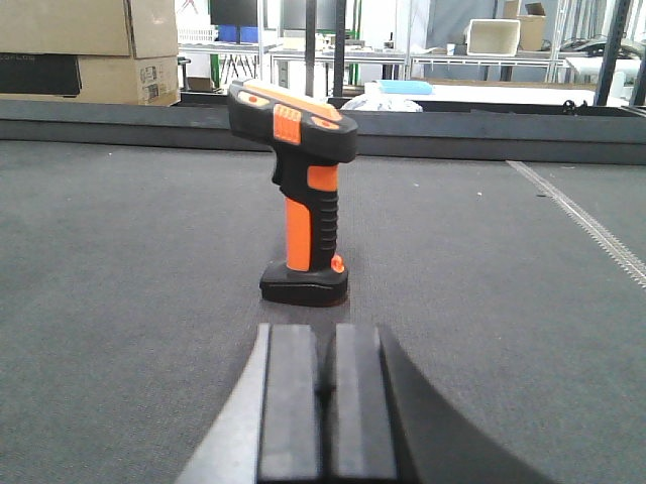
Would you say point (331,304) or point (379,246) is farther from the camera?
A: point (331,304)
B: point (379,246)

B: point (379,246)

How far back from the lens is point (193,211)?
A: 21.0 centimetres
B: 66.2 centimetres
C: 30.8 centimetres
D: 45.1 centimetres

B: 66.2 centimetres

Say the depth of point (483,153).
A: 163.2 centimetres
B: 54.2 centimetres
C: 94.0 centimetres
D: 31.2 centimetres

C: 94.0 centimetres

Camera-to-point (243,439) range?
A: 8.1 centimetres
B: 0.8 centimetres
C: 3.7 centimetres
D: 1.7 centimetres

A: 8.1 centimetres

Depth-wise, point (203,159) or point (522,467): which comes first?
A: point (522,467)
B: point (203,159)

A: point (522,467)

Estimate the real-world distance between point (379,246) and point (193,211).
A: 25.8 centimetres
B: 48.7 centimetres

A: 25.8 centimetres

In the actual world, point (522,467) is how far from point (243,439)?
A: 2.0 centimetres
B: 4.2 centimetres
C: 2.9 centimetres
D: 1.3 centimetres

B: 4.2 centimetres

